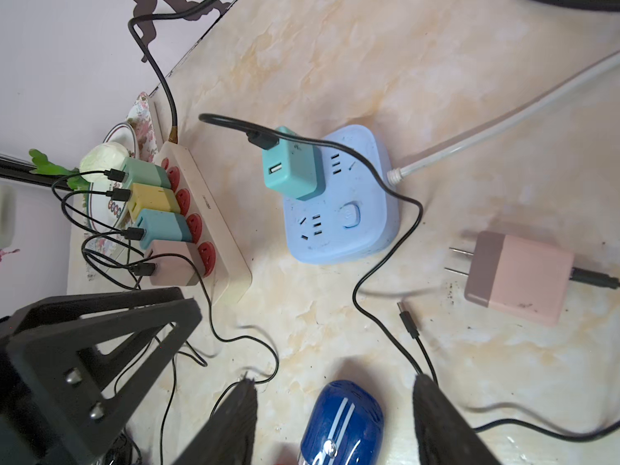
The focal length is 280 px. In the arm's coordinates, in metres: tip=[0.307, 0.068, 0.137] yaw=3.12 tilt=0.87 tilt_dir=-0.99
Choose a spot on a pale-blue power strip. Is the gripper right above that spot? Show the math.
Pale-blue power strip: at (342, 226)
Going straight down, the gripper lands at: (436, 346)
Gap right in the image ≈ -0.055 m
Gap up in the image ≈ 0.081 m
Image right, in the arm's axes = (cos(yaw), sin(yaw)) = (cos(3.12), sin(3.12)) = (-1.000, 0.022)
Image up, in the arm's axes = (-sin(yaw), cos(yaw)) = (-0.022, -1.000)
Move = gap right × image right + gap up × image up = -0.055 × (-1.000, 0.022) + 0.081 × (-0.022, -1.000) = (0.053, -0.082) m
New position = tip + move = (0.307, 0.068) + (0.053, -0.082) = (0.360, -0.014) m
Length of the move = √(0.053² + (-0.082)²) = 0.098 m
Lined up (within 0.02 m)? 0.098 ≥ 0.02, so no
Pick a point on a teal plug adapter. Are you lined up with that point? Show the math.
Teal plug adapter: at (290, 160)
Going straight down, the gripper lands at: (436, 346)
Gap right in the image ≈ -0.071 m
Gap up in the image ≈ 0.120 m
Image right, in the arm's axes = (cos(yaw), sin(yaw)) = (cos(3.12), sin(3.12)) = (-1.000, 0.022)
Image up, in the arm's axes = (-sin(yaw), cos(yaw)) = (-0.022, -1.000)
Move = gap right × image right + gap up × image up = -0.071 × (-1.000, 0.022) + 0.120 × (-0.022, -1.000) = (0.068, -0.122) m
New position = tip + move = (0.307, 0.068) + (0.068, -0.122) = (0.375, -0.054) m
Length of the move = √(0.068² + (-0.122)²) = 0.140 m
Lined up (within 0.02 m)? 0.140 ≥ 0.02, so no
